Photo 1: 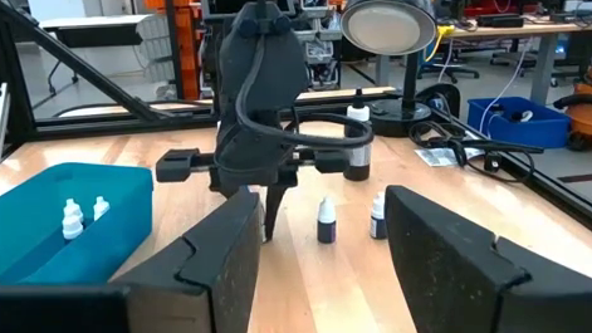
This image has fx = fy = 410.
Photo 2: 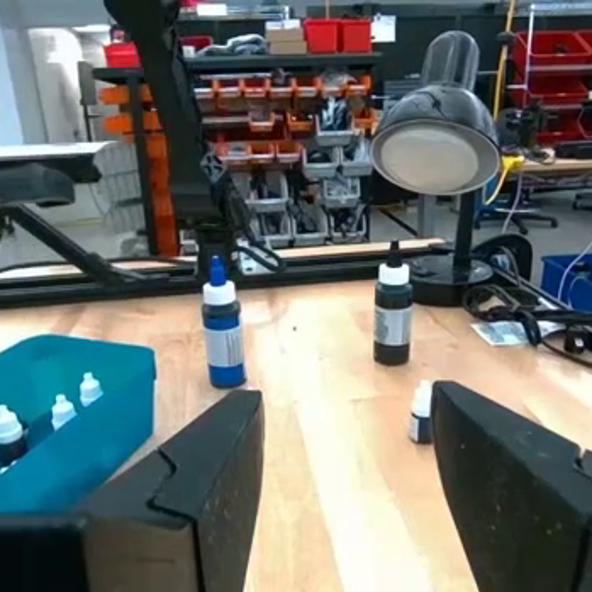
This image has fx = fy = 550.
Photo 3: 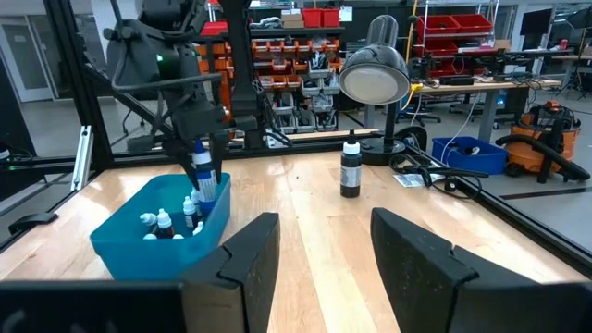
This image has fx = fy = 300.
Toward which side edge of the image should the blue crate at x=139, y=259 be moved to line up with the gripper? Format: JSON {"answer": "right"}
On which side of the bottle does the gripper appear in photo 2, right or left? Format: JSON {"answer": "right"}
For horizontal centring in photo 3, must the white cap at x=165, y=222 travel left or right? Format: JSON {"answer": "right"}
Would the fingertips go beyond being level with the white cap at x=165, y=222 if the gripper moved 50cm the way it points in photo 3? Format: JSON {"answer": true}
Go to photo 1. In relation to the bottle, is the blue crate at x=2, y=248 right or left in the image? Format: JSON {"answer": "left"}
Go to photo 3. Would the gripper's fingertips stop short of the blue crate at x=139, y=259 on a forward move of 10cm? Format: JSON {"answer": true}
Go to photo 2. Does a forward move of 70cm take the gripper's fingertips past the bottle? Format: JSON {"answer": true}
